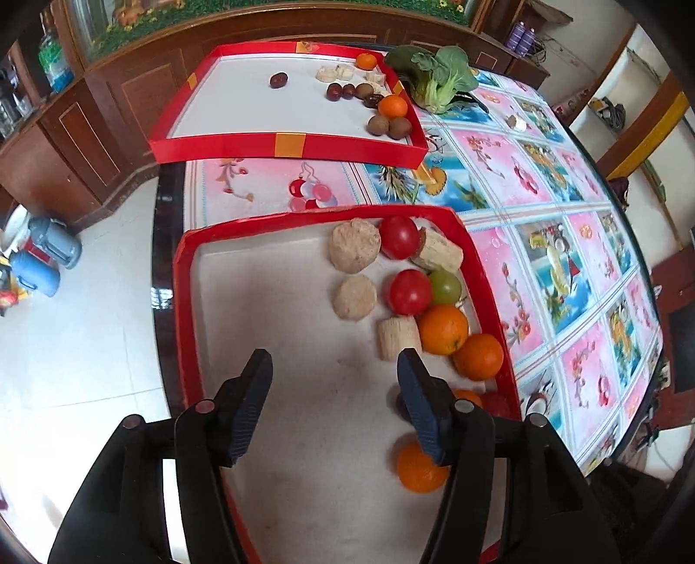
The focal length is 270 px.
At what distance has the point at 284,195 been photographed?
0.212 m

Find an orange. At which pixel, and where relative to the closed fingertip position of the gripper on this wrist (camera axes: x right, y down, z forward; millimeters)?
[418, 470], offset (50, 74, -7)

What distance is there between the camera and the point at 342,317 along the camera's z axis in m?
0.169

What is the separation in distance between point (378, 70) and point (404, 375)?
1.372ft

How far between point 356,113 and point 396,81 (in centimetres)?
9.2

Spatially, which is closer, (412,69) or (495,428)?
(495,428)

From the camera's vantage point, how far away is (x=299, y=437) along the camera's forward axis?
14.5 centimetres

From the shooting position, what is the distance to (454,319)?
0.511 feet

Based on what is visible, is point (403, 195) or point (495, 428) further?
point (403, 195)

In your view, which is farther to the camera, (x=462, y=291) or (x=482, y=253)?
(x=482, y=253)

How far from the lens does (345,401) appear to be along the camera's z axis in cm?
15.8

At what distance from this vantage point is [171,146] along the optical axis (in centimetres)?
18.5

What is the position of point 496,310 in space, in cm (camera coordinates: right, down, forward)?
(11.9, 1.9, 16.9)

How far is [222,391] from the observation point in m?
0.082

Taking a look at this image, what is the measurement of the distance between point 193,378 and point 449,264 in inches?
7.22

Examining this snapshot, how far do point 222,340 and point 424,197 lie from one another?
0.684 feet

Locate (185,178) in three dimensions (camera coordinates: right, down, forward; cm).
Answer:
(-13.3, -9.5, 20.0)

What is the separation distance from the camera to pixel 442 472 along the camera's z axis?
0.397 feet
